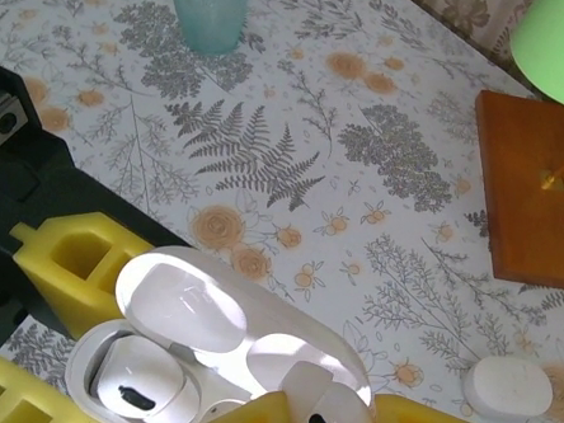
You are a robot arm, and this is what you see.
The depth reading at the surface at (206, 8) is 46 centimeters.
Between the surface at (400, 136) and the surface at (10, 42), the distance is 38 centimeters.
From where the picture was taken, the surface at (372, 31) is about 57 centimeters away.
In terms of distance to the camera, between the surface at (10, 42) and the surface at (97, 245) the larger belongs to the surface at (10, 42).
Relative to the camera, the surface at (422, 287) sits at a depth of 39 centimeters.
